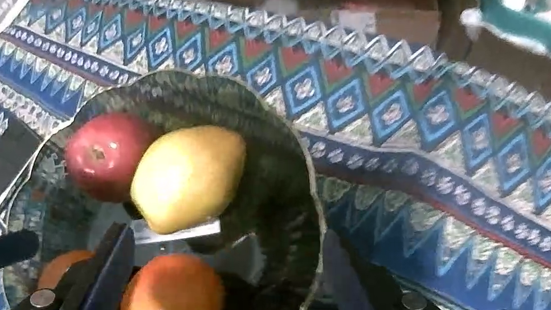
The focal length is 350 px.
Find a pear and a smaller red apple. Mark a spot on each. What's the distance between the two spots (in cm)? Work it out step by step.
Pear: at (188, 175), depth ≈ 20.1 cm
Smaller red apple: at (103, 155), depth ≈ 22.9 cm
Difference in the image plane ≈ 6.3 cm
Depth difference = 22.9 − 20.1 = 2.8 cm
Distance = √(difference in the image plane² + depth difference²) = √(6.3² + 2.8²) = 6.9 cm
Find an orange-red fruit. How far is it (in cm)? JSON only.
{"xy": [172, 301], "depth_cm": 16.1}
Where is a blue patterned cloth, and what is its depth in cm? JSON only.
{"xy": [483, 194], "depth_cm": 17.7}
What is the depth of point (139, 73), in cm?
32.5
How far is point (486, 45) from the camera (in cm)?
30.9
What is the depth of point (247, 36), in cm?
28.8
